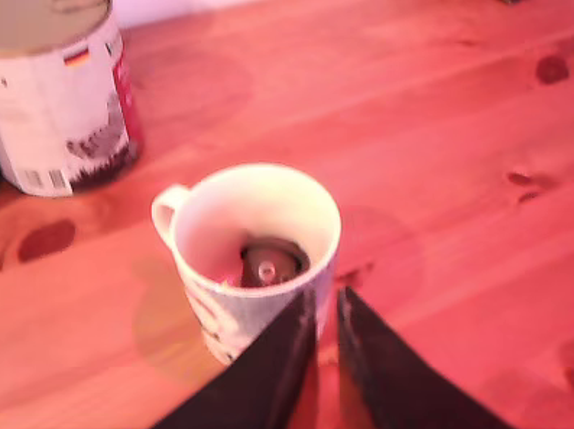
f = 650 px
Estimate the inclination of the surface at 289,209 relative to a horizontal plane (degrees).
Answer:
77
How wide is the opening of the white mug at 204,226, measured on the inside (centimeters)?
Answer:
7.7
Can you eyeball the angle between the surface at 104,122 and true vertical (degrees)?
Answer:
1
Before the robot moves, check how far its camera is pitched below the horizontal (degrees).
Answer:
48
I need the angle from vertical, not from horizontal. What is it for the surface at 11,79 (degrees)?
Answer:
2
